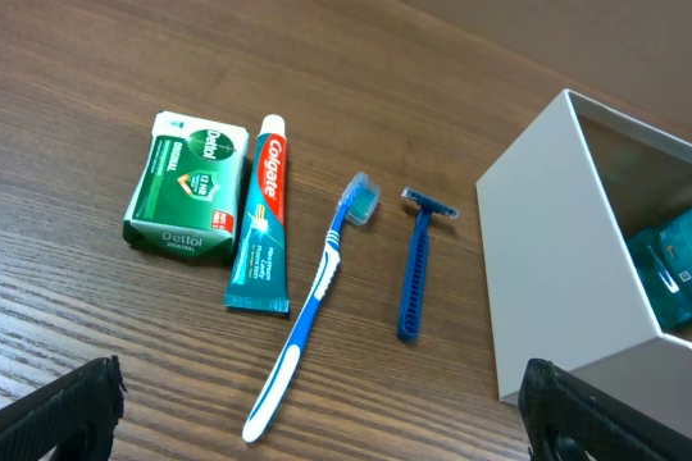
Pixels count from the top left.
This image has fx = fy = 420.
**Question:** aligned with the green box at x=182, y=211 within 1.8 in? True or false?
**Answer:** False

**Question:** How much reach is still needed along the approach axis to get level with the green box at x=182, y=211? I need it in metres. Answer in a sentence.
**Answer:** The fingertips would draw even with the green box at x=182, y=211 after a forward move of 0.127 m.

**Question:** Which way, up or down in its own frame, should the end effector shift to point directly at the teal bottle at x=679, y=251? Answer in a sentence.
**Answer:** In the gripper frame, the vertical direction toward the teal bottle at x=679, y=251 is down.

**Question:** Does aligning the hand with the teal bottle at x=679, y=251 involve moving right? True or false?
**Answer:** True

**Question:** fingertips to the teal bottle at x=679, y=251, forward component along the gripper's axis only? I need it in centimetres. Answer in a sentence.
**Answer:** The teal bottle at x=679, y=251 lies ahead of the gripper tips, along the gripper axis, by 19.9 cm.

